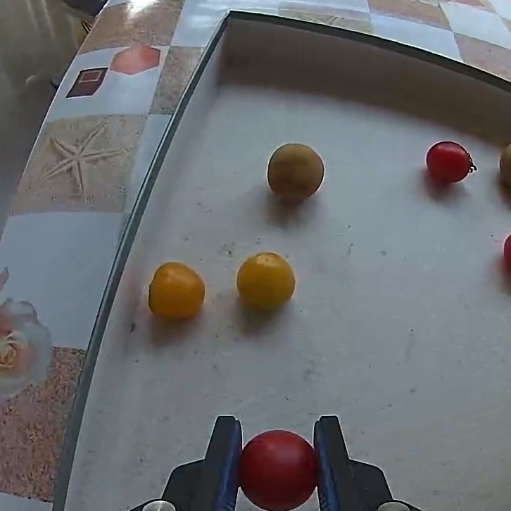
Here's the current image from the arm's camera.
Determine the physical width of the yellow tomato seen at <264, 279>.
2.2 cm.
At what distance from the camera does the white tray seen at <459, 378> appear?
16.9 cm.
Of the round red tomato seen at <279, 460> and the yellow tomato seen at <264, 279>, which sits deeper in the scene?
The yellow tomato.
